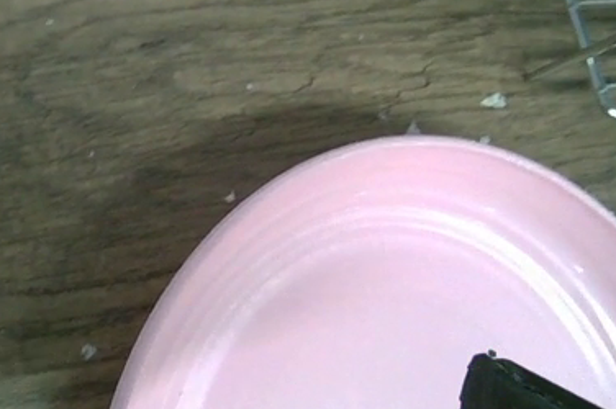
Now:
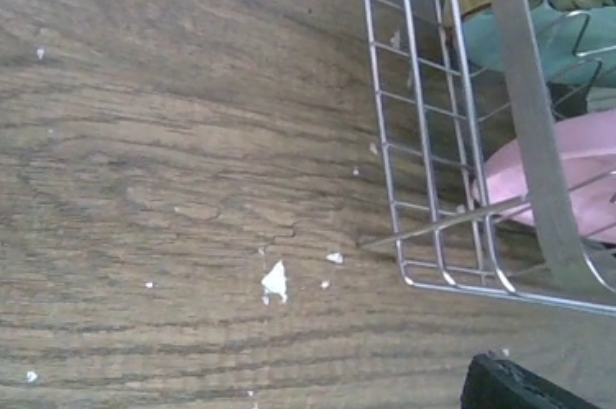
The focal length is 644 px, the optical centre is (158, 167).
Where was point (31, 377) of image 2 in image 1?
[89, 352]
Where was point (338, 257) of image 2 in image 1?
[498, 100]
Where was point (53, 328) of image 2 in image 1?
[105, 283]
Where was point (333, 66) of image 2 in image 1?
out of view
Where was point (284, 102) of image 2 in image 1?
out of view
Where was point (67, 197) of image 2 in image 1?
[91, 106]
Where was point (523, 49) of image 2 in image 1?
out of view
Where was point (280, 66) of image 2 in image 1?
out of view
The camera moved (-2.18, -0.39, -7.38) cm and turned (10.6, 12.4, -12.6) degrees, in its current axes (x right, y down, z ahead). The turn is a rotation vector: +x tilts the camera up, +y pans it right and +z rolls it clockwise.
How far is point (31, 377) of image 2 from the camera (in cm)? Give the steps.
Match in image 1: (89, 352)
Lens distortion: small
Without the rotation = (89, 352) rotated by (-10.6, -12.4, 12.6) degrees = (-127, 465)
Disparity in x = -127 - 31 = -158 px
Pixels from centre = -127 - 158 = -285 px
Depth = (focal length * move right - pixels from centre * move ahead) / disparity = (644 * (-2.18) - (-285) * (-7.38)) / (-158) = (-1403.92 - 2103.3) / (-158) = -3507.22 / (-158) = 22.2 cm
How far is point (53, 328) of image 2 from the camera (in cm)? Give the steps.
Match in image 1: (105, 283)
Lens distortion: small
Without the rotation = (105, 283) rotated by (-10.6, -12.4, 12.6) degrees = (-87, 388)
Disparity in x = -87 - 53 = -140 px
Pixels from centre = -87 - 158 = -245 px
Depth = (focal length * move right - pixels from centre * move ahead) / disparity = (644 * (-2.18) - (-245) * (-7.38)) / (-140) = (-1403.92 - 1808.1) / (-140) = -3212.02 / (-140) = 22.9 cm
